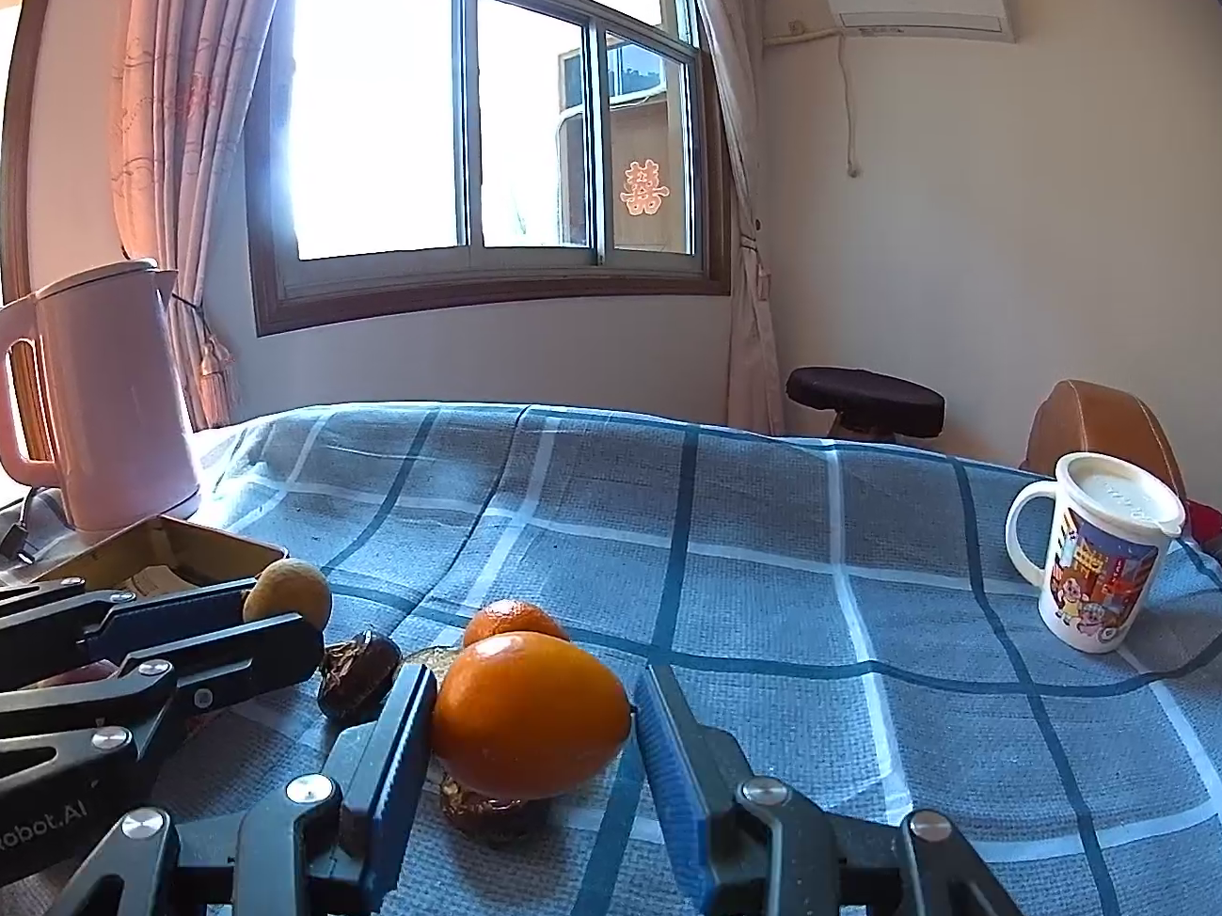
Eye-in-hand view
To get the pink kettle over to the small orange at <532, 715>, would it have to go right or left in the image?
right
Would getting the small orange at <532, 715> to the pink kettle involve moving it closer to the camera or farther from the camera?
farther
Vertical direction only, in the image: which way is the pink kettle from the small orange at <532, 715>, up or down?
up
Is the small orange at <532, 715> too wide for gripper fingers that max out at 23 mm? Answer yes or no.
yes
